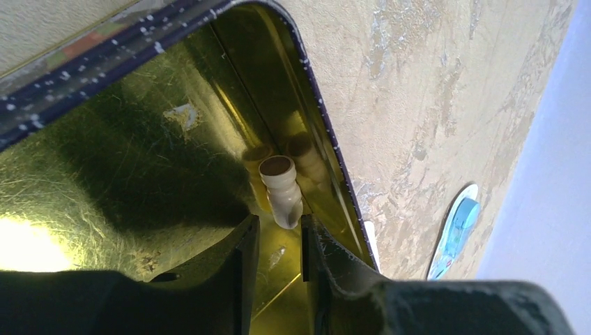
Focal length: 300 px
Q1. Does the spot at (198, 219) sit beyond the 10 centimeters mark from the camera? Format: JSON
A1. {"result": true}

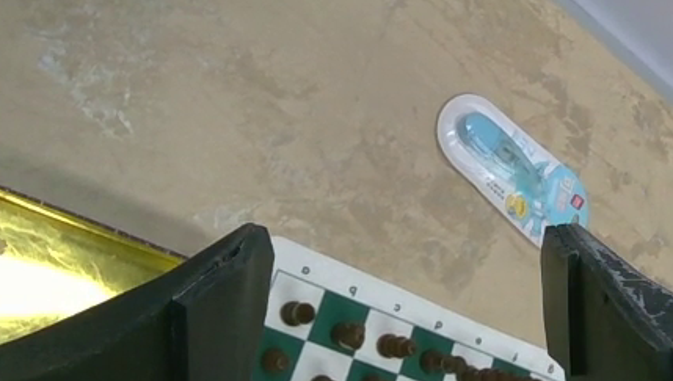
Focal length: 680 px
Q2. Does the spot at (399, 224) sit beyond the 90 centimeters mark from the camera? Format: JSON
A2. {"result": false}

